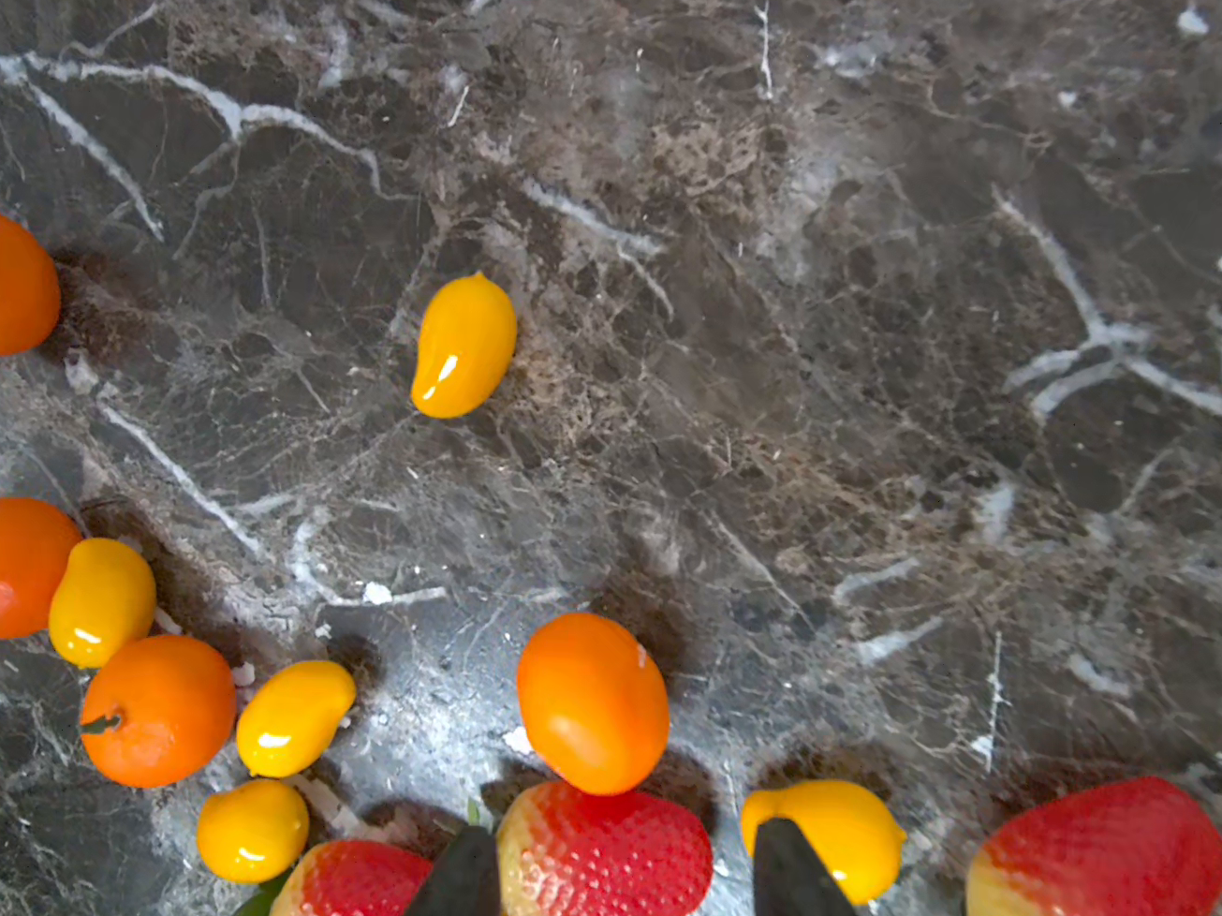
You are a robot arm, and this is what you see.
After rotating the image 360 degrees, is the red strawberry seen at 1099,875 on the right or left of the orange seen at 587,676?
right
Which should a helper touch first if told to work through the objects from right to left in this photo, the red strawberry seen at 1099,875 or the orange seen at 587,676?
the red strawberry
